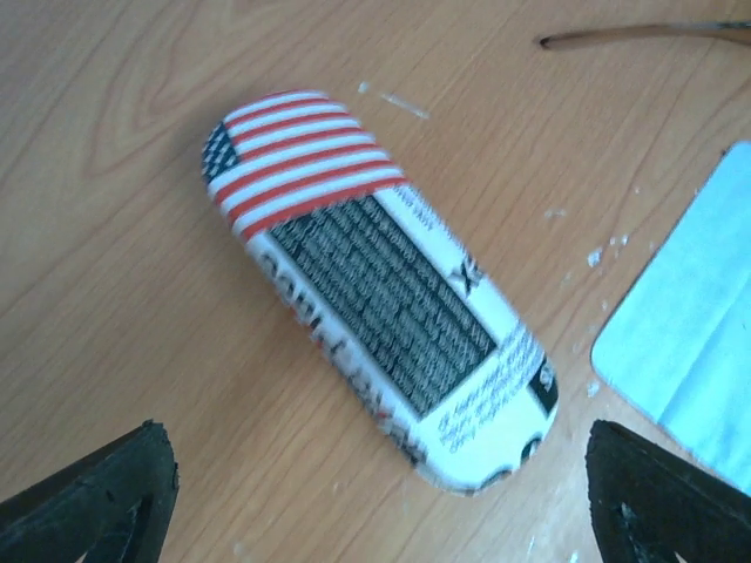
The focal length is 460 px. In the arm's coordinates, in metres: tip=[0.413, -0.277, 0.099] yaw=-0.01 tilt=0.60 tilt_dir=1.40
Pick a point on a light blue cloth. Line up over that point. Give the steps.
Light blue cloth: pixel (674, 346)
Where the gripper would land: (353, 407)
Gap right in the picture ~ 0.138 m
Gap up in the picture ~ 0.023 m
Picture right, in the arm's axes = (cos(yaw), sin(yaw)) = (cos(-0.01), sin(-0.01)) = (1.000, -0.010)
Picture up, in the arm's axes = (-sin(yaw), cos(yaw)) = (0.010, 1.000)
Move = gap right * picture right + gap up * picture up = 0.138 * (1.000, -0.010) + 0.023 * (0.010, 1.000) = (0.138, 0.022) m
Target = tip + move = (0.413, -0.277) + (0.138, 0.022) = (0.551, -0.255) m
Length of the move = sqrt(0.138**2 + 0.022**2) = 0.140 m
Lined up to begin with (within 0.02 m)? 0.140 >= 0.02, so no
